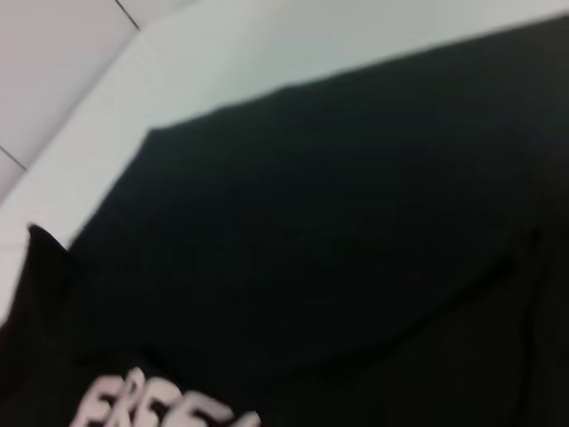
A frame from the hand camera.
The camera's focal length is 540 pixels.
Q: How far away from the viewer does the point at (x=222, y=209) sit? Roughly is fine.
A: 0.49 meters
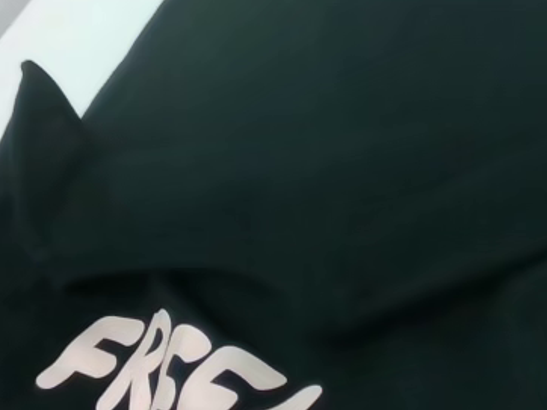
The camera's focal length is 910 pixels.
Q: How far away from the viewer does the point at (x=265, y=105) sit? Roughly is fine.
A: 0.48 meters
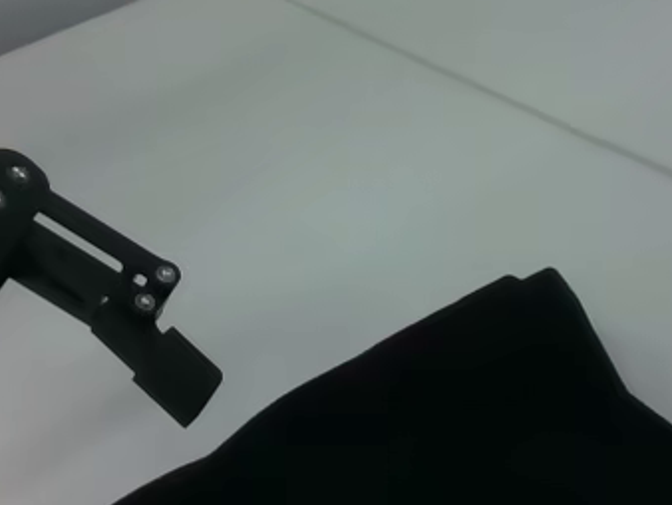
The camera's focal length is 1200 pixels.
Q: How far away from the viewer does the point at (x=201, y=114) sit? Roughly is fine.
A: 0.63 meters
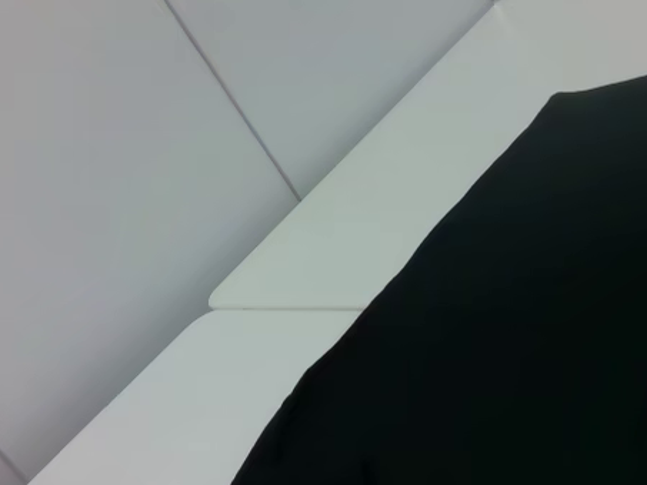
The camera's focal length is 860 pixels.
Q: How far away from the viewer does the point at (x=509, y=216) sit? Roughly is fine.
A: 0.62 meters
